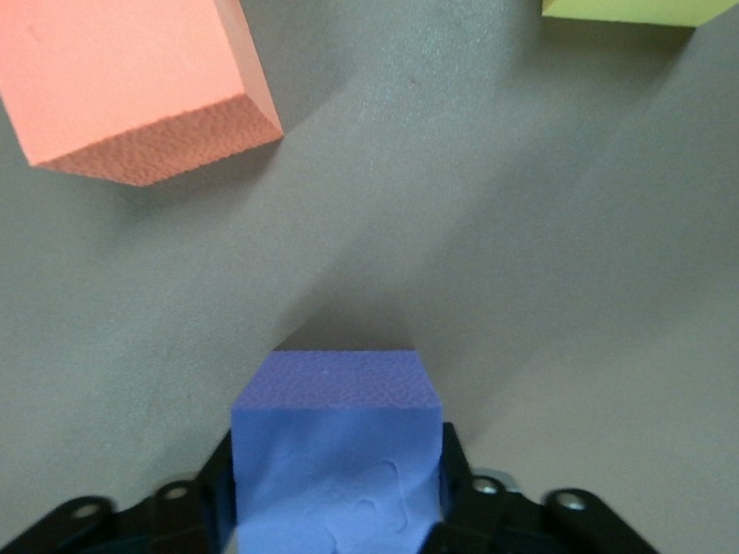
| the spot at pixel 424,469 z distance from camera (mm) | 123 |
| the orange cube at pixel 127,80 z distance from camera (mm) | 111 |
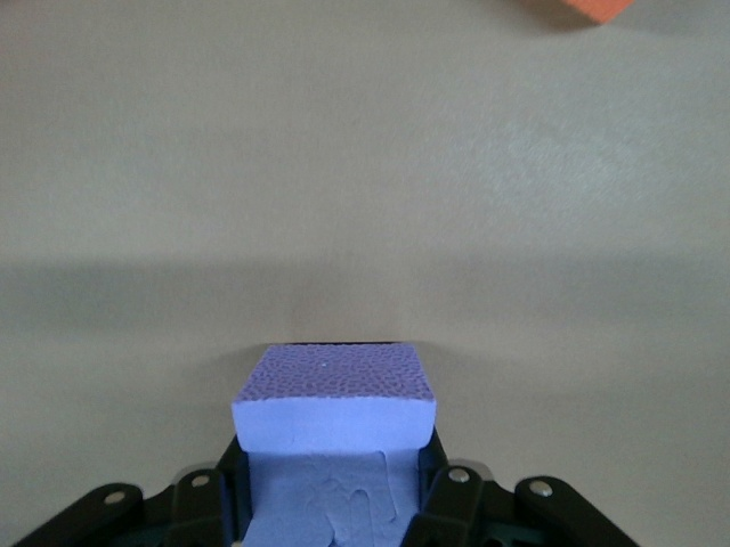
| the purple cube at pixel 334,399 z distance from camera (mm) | 121 |
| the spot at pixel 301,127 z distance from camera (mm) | 184 |
